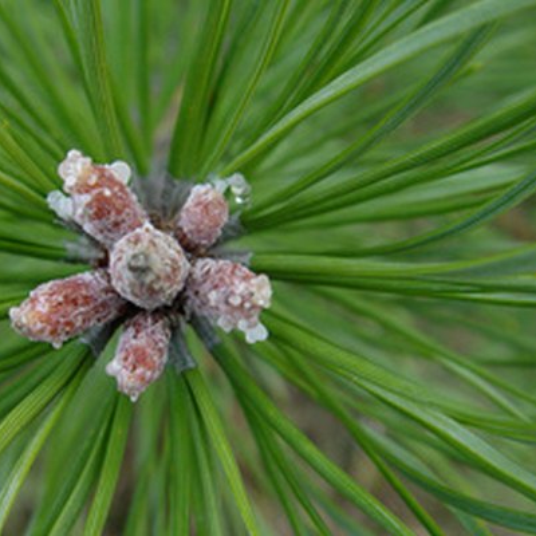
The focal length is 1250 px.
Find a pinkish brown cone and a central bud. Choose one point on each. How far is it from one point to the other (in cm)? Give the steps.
Pinkish brown cone: at (67, 307), depth ≈ 13.9 cm
Central bud: at (148, 267), depth ≈ 13.3 cm
Difference across the image ≈ 1.0 cm
Depth difference = 13.9 − 13.3 = 0.6 cm
Total distance = √(difference across the image² + depth difference²) = √(1.0² + 0.6²) = 1.2 cm
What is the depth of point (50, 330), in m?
0.137
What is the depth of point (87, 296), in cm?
14.1
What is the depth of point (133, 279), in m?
0.135
